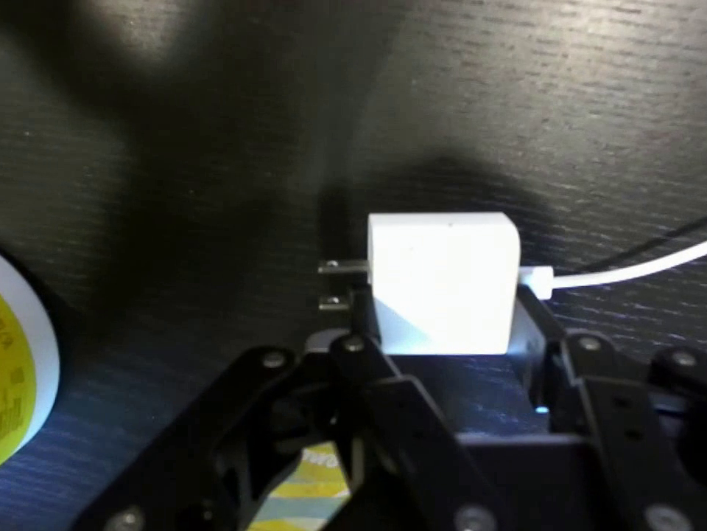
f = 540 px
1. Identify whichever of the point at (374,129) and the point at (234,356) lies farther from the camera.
point at (234,356)
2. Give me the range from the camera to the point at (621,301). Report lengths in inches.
7.5
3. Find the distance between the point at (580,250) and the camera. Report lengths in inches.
7.4
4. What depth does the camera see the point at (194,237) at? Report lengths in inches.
7.8
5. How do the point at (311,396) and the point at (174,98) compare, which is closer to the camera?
point at (311,396)
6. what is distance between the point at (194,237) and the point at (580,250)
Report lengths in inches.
5.4
